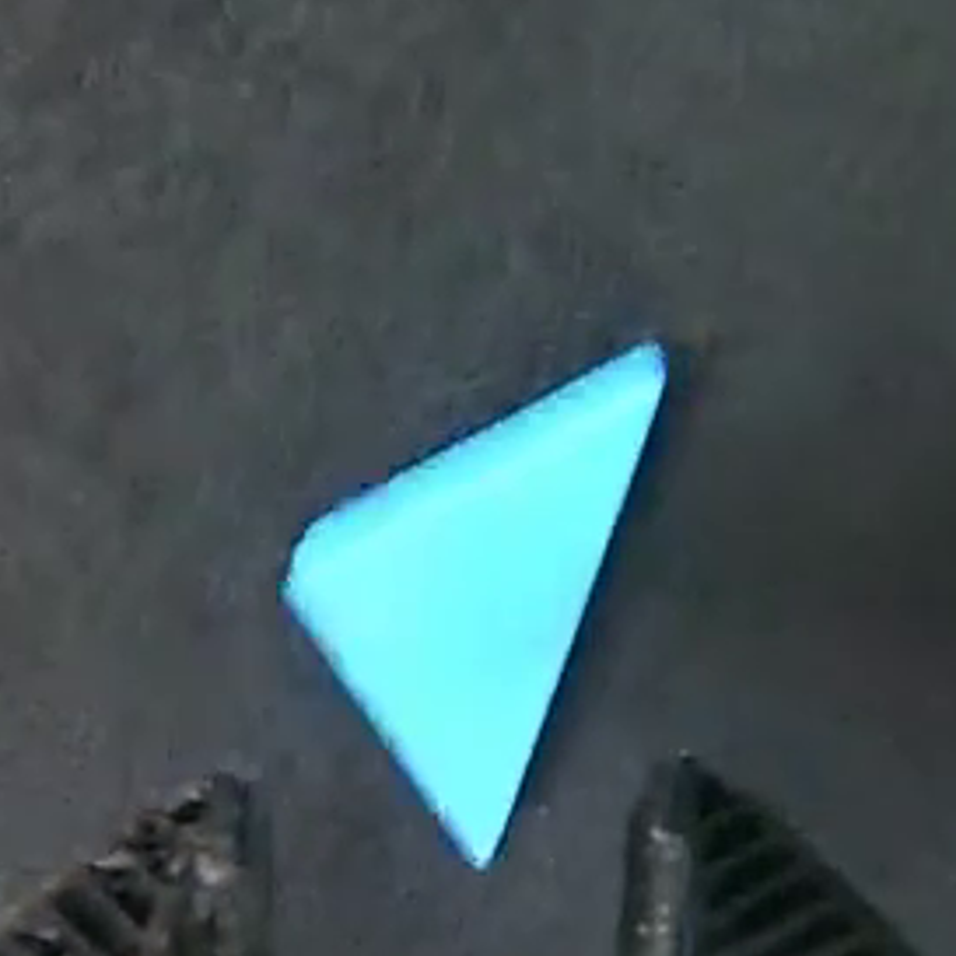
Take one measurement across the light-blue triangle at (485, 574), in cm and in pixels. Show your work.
Actual size ≈ 2.4 cm
Opposite edges: (324, 515), (587, 612)
Size in the image = sqrt((587 - 324)^2 + (612 - 515)^2) = 280 px
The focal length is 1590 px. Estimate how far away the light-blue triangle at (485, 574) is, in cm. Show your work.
Depth = focal length * actual size / size in the image = 1590 * 2.4 / 280 = 13.6 cm
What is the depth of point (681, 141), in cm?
12.7
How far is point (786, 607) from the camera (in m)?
0.15
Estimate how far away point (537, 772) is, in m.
0.16
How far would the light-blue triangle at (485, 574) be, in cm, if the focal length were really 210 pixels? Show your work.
Depth = focal length * actual size / size in the image = 210 * 2.4 / 280 = 1.8 cm
